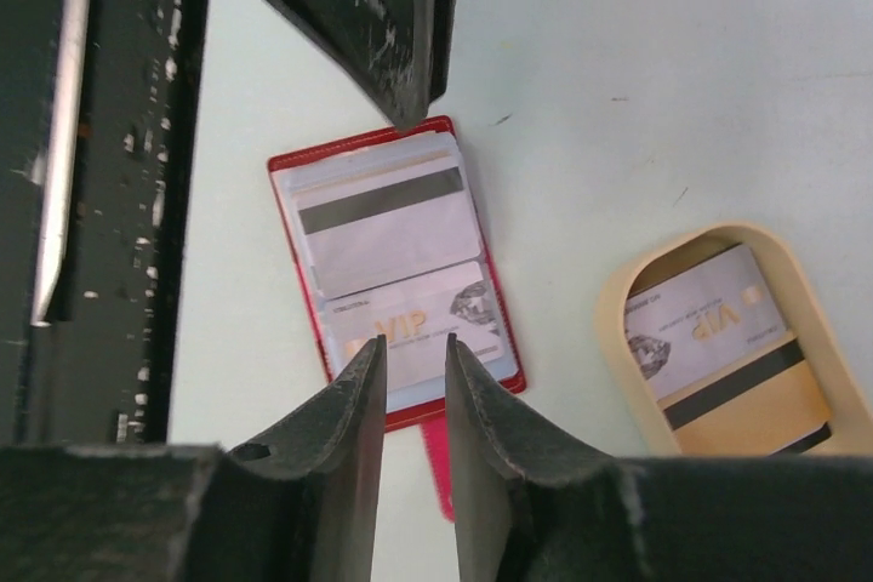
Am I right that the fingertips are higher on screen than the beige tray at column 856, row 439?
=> Yes.
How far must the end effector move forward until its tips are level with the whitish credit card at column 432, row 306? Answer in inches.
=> 3 in ahead.
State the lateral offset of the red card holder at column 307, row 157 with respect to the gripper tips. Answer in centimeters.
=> Close to 6 cm left.
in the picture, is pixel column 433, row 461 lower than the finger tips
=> Yes.
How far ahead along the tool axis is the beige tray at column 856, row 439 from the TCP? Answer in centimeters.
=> Around 3 cm to go.
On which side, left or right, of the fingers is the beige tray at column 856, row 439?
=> Right, I think.
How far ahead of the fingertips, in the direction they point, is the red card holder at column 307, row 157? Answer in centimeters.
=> Around 15 cm forward.
